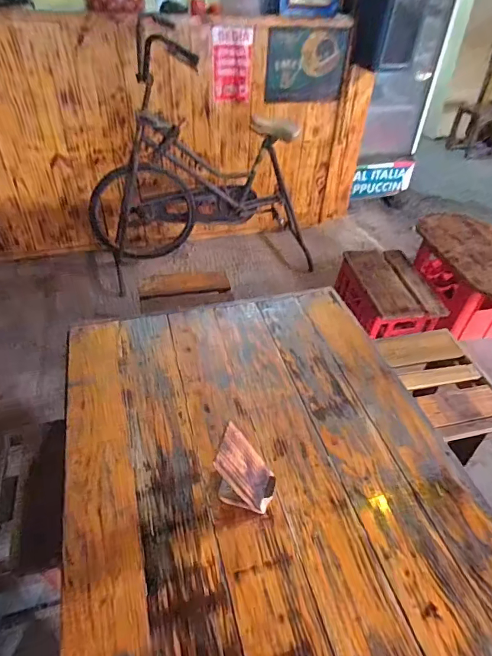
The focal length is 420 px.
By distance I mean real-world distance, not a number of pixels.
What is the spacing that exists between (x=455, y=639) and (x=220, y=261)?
1.81m

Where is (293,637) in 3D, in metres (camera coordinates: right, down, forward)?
(0.064, 0.425, 0.571)

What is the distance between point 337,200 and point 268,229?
432 millimetres

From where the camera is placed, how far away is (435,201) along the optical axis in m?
2.62

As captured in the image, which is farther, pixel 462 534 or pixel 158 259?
pixel 158 259

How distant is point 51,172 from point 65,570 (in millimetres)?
1826

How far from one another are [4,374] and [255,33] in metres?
1.71

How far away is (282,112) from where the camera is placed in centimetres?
201.9

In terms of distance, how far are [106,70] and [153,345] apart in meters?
1.44

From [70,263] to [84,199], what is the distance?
32.3cm

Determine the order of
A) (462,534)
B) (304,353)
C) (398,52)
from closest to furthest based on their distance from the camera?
(462,534) < (304,353) < (398,52)

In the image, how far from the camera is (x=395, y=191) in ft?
8.73

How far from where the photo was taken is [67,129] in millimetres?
1847

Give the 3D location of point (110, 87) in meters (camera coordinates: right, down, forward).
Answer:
(-0.588, -1.044, 1.806)

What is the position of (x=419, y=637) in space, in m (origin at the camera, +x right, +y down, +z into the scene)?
(0.238, 0.425, 0.573)

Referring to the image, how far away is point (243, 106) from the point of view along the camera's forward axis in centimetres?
194.5

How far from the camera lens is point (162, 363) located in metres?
0.92

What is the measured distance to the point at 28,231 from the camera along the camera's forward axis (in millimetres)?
2053

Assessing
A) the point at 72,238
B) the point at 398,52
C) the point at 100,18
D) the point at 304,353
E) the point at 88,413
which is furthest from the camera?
the point at 72,238

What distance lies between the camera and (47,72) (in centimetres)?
171.5

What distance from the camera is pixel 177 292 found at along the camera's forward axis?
1362 millimetres

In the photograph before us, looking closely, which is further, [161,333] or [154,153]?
[154,153]

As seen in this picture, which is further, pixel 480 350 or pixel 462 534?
pixel 480 350
